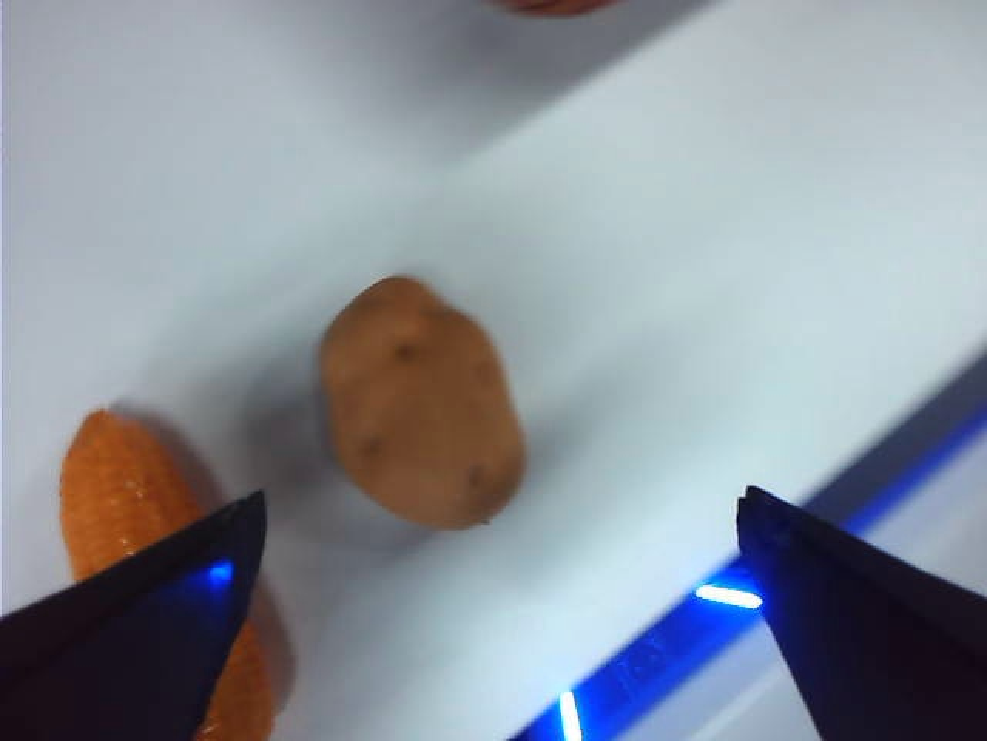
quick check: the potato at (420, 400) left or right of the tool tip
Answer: left
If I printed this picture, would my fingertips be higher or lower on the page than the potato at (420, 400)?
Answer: lower
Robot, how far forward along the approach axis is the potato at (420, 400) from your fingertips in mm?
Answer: ~88 millimetres
